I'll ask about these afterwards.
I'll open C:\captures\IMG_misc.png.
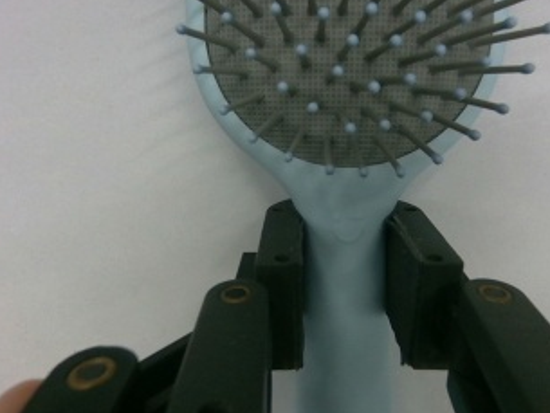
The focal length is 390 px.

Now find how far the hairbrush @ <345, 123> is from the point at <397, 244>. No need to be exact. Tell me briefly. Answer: About 3 cm.
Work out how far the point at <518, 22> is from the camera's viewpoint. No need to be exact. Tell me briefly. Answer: Somewhere near 10 cm.
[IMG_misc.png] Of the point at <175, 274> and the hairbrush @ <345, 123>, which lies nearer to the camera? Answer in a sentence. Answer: The hairbrush @ <345, 123> sits closer.
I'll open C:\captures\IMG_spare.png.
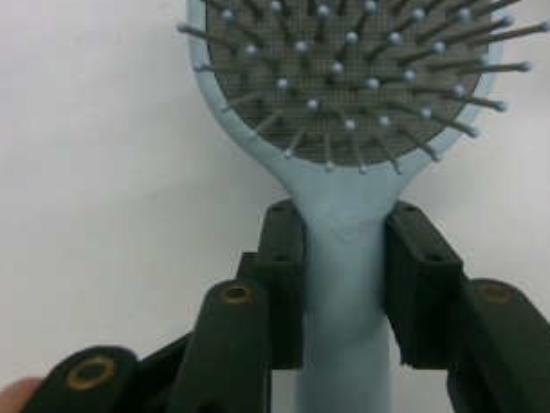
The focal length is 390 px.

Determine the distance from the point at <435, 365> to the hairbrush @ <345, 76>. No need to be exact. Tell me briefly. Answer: 6 cm
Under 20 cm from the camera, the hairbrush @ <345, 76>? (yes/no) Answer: Yes.
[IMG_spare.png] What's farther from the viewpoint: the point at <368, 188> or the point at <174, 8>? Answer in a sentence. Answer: The point at <174, 8>, it's more distant.
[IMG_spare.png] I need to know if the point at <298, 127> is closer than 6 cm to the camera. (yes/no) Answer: No.
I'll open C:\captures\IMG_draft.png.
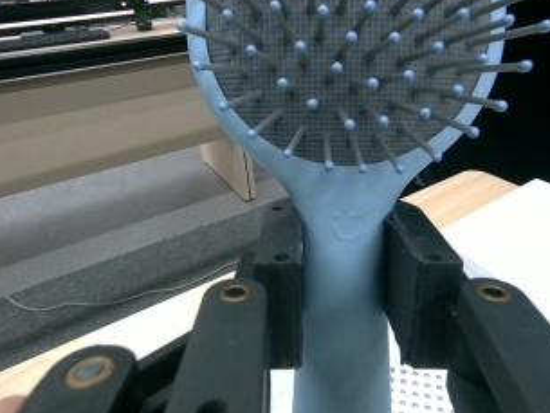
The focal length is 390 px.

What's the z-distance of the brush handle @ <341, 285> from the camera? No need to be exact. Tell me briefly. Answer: Approximately 9 cm.
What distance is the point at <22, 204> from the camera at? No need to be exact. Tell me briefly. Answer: 203 cm, roughly.
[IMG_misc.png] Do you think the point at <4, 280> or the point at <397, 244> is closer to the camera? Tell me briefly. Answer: Going with the point at <397, 244>.
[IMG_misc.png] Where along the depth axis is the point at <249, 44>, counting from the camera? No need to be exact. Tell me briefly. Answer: Close to 7 cm.
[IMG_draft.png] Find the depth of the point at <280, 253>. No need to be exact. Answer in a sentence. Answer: The depth is 8 cm.
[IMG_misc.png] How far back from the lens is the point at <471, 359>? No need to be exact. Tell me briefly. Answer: Around 6 cm.
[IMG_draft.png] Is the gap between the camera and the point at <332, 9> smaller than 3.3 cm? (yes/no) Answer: No.
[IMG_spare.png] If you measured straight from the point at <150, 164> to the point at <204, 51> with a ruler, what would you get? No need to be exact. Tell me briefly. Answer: About 7 cm apart.
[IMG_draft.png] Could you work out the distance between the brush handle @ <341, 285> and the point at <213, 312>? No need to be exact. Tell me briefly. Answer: Straight line: 4 cm.
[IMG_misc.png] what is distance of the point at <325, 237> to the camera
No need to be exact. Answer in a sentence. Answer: That's 8 cm.
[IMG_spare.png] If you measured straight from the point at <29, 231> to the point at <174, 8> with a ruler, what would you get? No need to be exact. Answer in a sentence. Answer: I get 10 cm.
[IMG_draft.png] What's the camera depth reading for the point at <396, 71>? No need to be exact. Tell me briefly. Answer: Estimated at 8 cm.
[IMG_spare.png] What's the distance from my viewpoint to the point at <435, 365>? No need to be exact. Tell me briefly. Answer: Maybe 8 cm.
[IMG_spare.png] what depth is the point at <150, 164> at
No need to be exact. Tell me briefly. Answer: 14 cm.
